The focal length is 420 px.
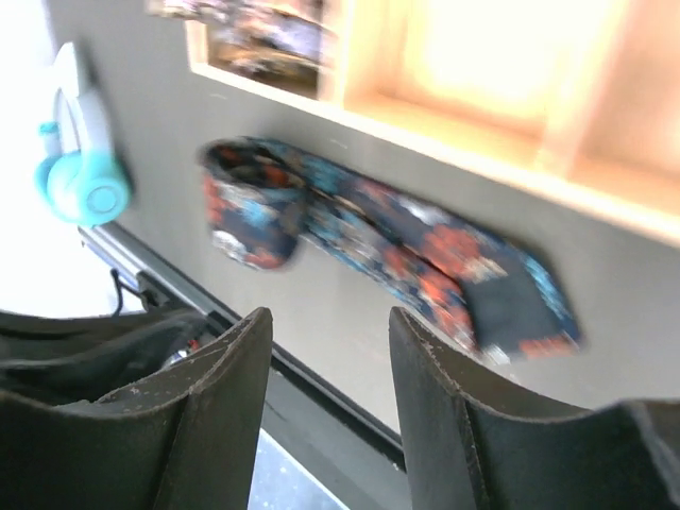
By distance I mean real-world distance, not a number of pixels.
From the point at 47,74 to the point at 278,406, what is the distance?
0.513 m

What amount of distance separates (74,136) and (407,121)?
53.9 cm

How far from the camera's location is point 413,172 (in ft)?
0.822

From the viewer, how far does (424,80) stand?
22.0cm

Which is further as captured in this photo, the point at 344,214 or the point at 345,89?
the point at 344,214

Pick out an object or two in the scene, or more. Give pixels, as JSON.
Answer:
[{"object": "tie", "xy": [393, 244]}]

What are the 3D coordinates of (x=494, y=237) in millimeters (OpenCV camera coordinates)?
(86, -12, 230)

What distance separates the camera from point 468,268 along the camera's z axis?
24.3cm

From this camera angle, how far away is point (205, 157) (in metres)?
0.287

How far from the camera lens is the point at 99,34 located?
424mm

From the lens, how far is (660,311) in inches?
7.62

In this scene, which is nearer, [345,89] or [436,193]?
[345,89]

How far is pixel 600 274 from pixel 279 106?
22.9 centimetres

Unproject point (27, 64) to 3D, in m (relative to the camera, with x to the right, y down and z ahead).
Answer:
(-0.411, -0.255, 0.541)

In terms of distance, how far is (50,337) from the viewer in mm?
217

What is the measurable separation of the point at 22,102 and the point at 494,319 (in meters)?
0.656

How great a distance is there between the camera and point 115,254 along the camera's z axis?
2.076ft

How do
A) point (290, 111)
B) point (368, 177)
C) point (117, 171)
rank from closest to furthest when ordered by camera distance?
point (368, 177) < point (290, 111) < point (117, 171)
